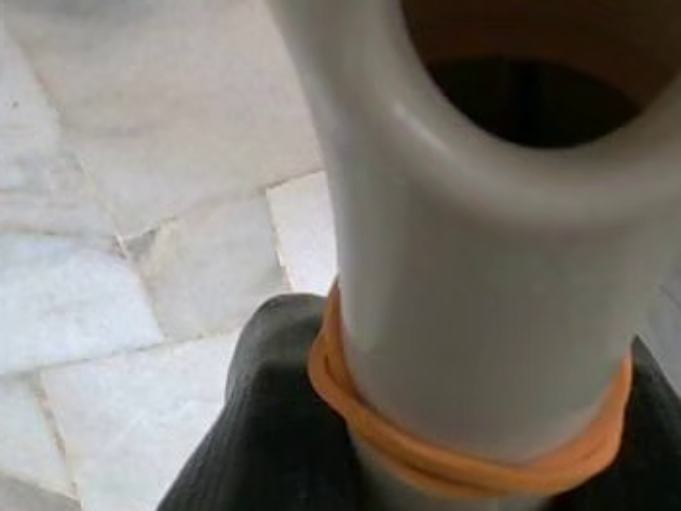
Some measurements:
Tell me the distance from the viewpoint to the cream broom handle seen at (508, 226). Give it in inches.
Roughly 2.3 in
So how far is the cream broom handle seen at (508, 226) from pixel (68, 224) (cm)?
Roughly 69.2 cm
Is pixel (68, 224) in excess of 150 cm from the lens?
No
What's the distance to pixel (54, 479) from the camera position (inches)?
Roughly 29.3 in
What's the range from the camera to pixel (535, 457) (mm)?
Roughly 59 mm
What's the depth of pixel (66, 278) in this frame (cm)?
Roughly 71.2 cm
